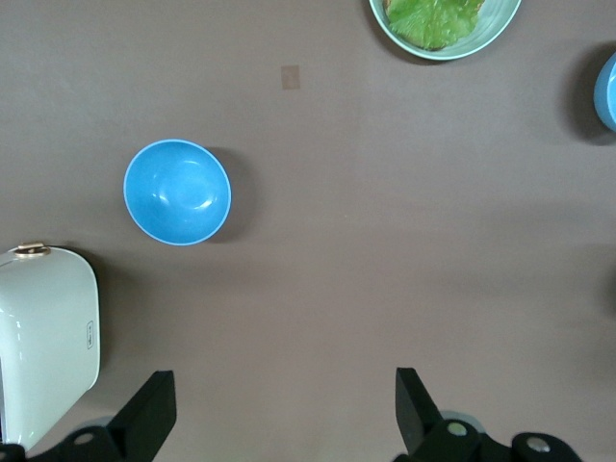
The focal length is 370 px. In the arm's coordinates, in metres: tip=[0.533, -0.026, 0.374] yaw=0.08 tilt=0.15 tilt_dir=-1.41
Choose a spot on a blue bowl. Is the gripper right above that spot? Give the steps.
Blue bowl: pixel (176, 183)
Going straight down, the gripper lands at: (300, 215)
Error right in the image ≈ -0.167 m
Error up in the image ≈ 0.051 m
Image right, in the arm's axes = (cos(yaw), sin(yaw)) = (cos(0.08), sin(0.08)) = (0.997, 0.080)
Image up, in the arm's axes = (-sin(yaw), cos(yaw)) = (-0.080, 0.997)
Move = error right × image right + error up × image up = -0.167 × (0.997, 0.080) + 0.051 × (-0.080, 0.997) = (-0.171, 0.037) m
Goal = tip + move = (0.533, -0.026) + (-0.171, 0.037) = (0.362, 0.011) m
Length of the move = √((-0.171)² + 0.037²) = 0.175 m
Lined up (within 0.02 m)? 0.175 ≥ 0.02, so no
